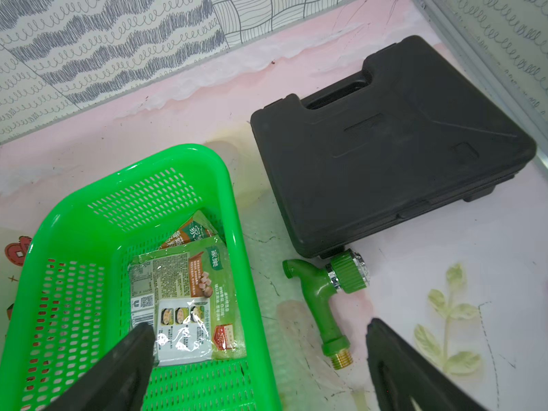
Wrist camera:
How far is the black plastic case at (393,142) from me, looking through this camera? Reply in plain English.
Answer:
Looking through the camera, the black plastic case at (393,142) is about 24.4 centimetres away.
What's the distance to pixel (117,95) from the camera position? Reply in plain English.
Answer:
Pixel (117,95) has a depth from the camera of 53.3 centimetres.
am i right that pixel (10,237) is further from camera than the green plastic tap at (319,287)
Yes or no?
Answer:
Yes
